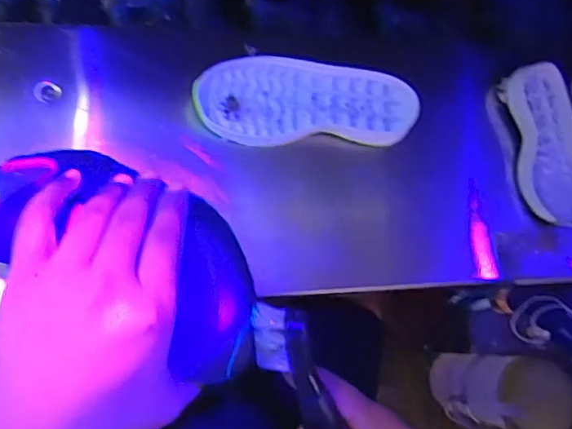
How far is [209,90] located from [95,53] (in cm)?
14.3

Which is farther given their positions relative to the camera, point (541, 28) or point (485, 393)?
point (541, 28)

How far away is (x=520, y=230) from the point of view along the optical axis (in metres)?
0.59

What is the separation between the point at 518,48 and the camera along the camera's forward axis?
2.131ft

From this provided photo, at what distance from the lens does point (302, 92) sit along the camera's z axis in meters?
0.52

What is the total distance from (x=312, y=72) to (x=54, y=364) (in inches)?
14.59

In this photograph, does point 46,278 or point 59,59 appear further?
point 59,59

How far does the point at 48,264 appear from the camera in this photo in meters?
0.26

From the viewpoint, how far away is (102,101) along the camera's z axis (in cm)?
59.5

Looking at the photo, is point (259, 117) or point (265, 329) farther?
point (259, 117)

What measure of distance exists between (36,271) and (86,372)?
0.177 ft

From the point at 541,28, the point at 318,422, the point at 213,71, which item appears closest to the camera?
the point at 318,422

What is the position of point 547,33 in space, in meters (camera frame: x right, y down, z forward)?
(0.303, -0.213, 0.692)

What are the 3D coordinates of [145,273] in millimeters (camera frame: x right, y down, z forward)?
(-68, 28, 268)

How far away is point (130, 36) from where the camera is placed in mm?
552

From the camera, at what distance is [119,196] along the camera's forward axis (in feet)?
1.00

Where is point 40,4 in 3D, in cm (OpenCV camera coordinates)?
(-23.6, -20.1, 51.7)

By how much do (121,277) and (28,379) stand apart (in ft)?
0.20

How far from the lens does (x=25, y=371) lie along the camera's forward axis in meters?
0.24

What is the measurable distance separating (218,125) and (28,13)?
21.8 cm

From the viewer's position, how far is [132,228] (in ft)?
0.94

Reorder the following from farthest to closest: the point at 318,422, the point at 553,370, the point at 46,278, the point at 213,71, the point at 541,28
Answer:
the point at 541,28
the point at 553,370
the point at 213,71
the point at 318,422
the point at 46,278

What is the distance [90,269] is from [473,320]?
469 mm
